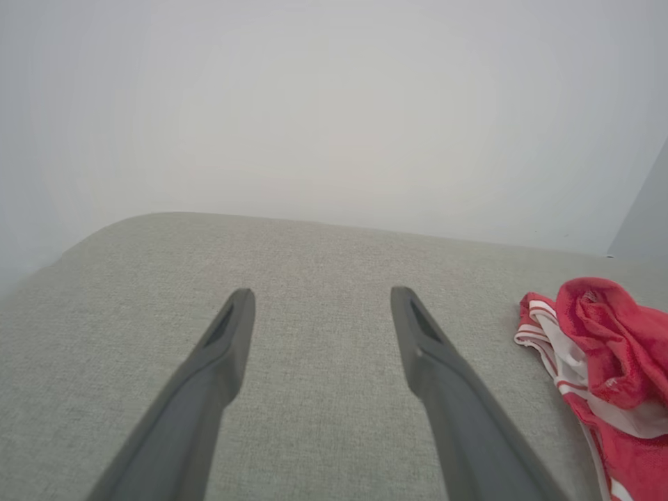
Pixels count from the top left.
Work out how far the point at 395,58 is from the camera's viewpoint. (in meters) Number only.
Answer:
0.549
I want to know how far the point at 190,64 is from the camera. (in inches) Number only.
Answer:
21.7
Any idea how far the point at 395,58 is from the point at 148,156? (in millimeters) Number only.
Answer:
471
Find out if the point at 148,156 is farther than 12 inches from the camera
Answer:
yep
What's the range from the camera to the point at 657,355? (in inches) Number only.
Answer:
7.8
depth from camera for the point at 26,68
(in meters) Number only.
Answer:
0.530
